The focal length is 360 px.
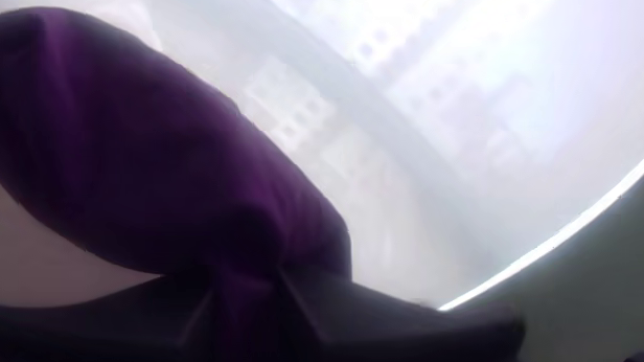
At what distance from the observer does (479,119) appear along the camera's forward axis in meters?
0.561

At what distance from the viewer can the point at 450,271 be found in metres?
0.735

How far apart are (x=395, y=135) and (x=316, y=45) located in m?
0.198

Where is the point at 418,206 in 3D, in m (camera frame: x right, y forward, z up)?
(0.184, 0.664, -0.048)

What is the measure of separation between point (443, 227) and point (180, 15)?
0.621 meters

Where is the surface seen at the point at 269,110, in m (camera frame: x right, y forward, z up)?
(-0.088, 0.601, 0.120)

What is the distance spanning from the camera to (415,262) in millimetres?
732

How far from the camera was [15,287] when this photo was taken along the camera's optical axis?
0.226 metres

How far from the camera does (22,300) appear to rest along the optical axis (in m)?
0.226

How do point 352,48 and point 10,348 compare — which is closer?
point 10,348

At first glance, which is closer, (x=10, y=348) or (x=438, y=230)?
(x=10, y=348)

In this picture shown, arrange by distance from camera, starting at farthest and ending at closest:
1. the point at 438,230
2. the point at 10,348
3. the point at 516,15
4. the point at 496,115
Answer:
the point at 438,230 → the point at 496,115 → the point at 516,15 → the point at 10,348

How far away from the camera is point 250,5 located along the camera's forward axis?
1.670 feet

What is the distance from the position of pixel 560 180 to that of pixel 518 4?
0.337 meters

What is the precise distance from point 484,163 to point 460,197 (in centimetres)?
7.9

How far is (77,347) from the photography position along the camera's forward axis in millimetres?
35

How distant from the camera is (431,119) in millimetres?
575

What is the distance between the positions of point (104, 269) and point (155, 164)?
0.294 m

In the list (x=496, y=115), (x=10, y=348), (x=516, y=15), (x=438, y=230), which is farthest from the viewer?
(x=438, y=230)

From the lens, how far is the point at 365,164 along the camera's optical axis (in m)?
0.633

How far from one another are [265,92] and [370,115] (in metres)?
0.180

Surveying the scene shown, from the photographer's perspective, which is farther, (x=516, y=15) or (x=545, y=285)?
(x=545, y=285)

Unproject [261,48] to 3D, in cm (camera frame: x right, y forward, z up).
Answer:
(-9.2, 54.6, 21.3)
